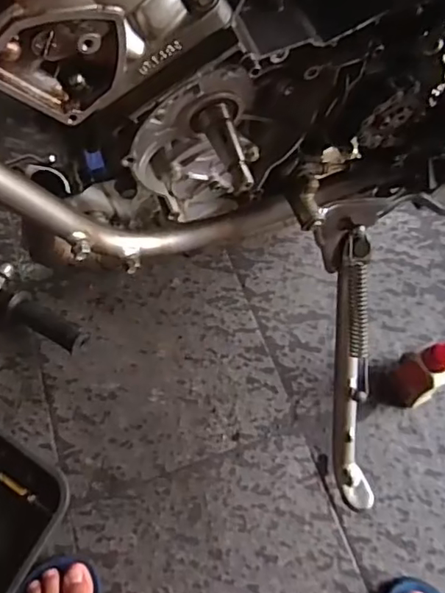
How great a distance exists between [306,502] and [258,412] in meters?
0.11

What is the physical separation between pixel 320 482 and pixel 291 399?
0.10m

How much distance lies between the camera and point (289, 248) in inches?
32.20

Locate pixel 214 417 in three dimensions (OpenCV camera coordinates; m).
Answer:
(-0.014, 0.148, 0.722)

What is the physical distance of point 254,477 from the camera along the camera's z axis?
69.9 cm

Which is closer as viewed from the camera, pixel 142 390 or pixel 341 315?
pixel 341 315

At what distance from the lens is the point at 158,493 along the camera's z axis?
68.6cm

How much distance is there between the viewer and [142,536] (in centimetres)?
66.9

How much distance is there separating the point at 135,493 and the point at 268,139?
0.47 meters

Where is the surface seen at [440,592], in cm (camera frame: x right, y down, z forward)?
(22.8, 30.8, 66.4)

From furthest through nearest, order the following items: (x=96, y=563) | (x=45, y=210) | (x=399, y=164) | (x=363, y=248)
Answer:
1. (x=96, y=563)
2. (x=363, y=248)
3. (x=399, y=164)
4. (x=45, y=210)

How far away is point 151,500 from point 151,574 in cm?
7.3

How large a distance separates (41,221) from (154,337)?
15.98 inches

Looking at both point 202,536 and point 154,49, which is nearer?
point 154,49

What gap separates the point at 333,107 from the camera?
38.0 centimetres

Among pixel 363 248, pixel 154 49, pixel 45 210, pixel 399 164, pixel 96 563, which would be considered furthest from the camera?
pixel 96 563

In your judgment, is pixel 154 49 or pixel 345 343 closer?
pixel 154 49

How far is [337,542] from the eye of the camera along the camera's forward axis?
0.68 meters

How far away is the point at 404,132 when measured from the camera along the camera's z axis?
0.42 m

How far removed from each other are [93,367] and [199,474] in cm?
18.9

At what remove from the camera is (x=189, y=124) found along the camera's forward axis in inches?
14.90

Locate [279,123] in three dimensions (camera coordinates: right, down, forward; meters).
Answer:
(0.043, -0.132, 0.404)

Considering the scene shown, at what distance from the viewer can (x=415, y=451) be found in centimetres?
72.0
